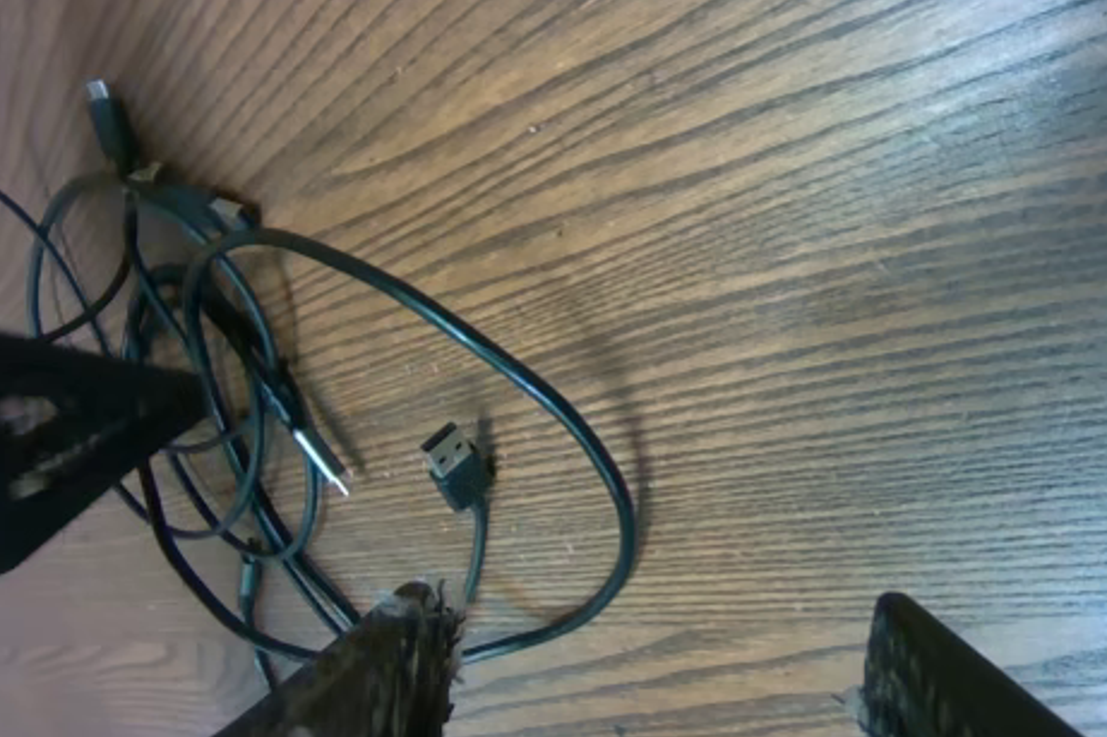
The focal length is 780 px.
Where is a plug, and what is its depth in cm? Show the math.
Location: (455, 464)
Opposite edges: (435, 434), (482, 504)
Span in pixels = sqrt((482 - 435)^2 + (504 - 434)^2) = 84 px
Physical span: about 2.7 cm
Distance from the camera = focal length * physical span / span in pixels = 780 * 2.7 / 84 = 25.1 cm
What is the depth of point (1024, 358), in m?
0.156
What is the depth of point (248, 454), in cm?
31.5
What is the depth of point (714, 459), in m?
0.202
